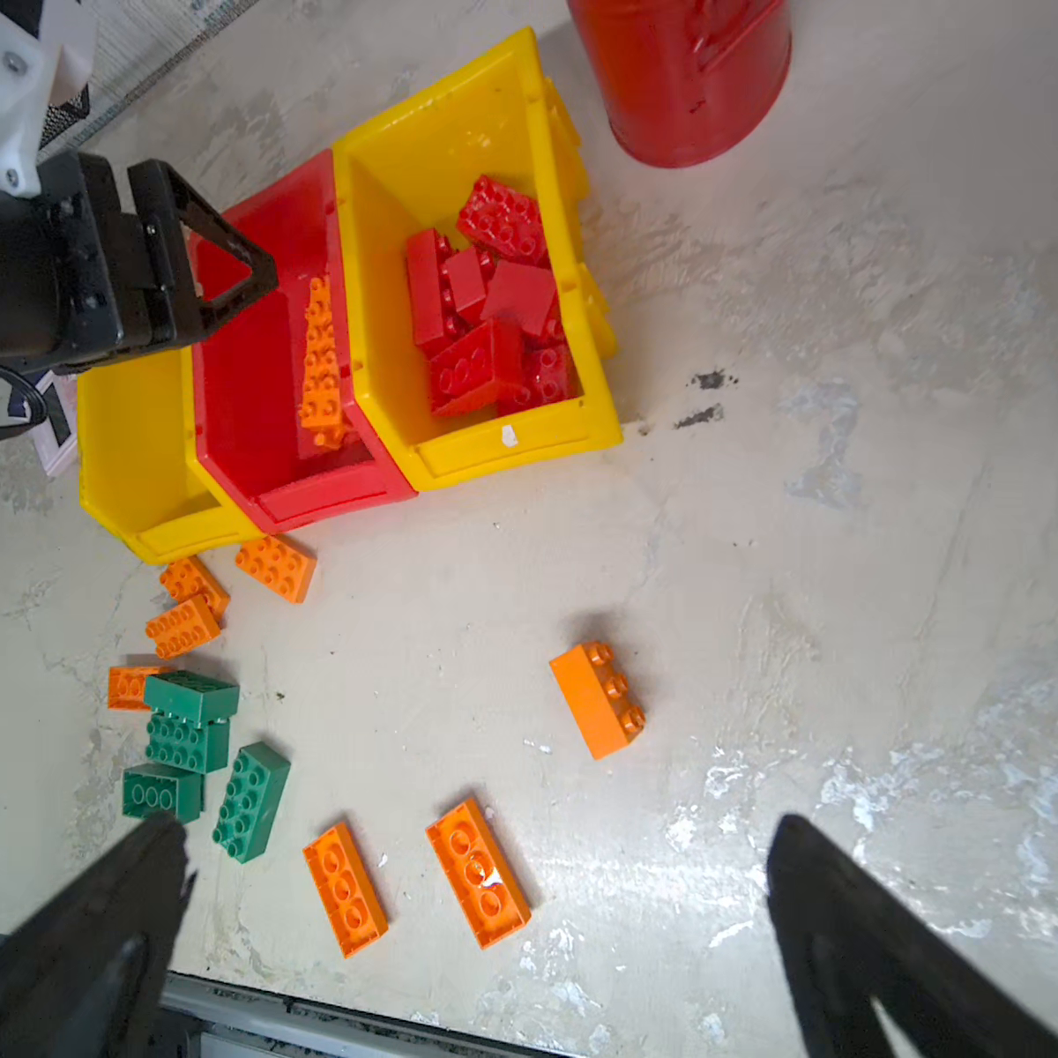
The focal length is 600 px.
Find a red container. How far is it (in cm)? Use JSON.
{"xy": [689, 60], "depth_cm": 25.3}
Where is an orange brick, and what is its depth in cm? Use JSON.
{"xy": [337, 865], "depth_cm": 37.1}
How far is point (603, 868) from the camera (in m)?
0.307
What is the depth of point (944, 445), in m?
0.255
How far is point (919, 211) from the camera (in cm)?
26.7
